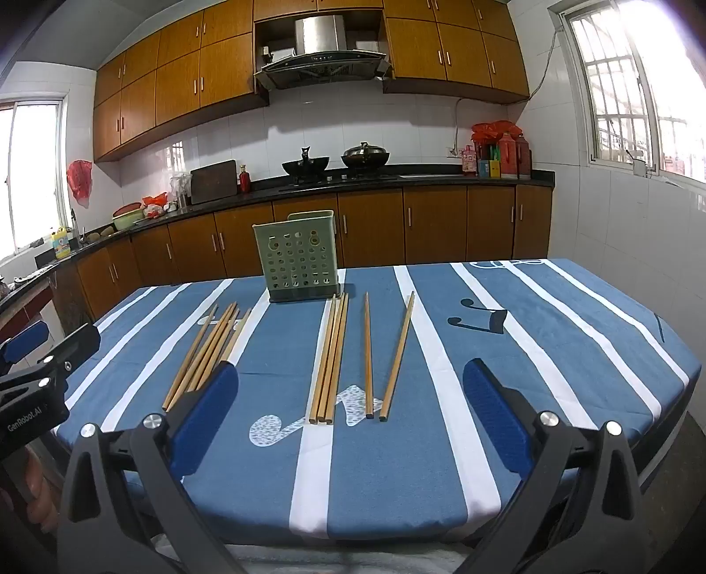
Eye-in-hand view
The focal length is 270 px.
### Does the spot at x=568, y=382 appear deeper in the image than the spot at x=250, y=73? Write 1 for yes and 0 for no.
0

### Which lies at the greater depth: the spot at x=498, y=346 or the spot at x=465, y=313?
The spot at x=465, y=313

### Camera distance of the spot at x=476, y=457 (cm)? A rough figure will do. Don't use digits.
Eighteen centimetres

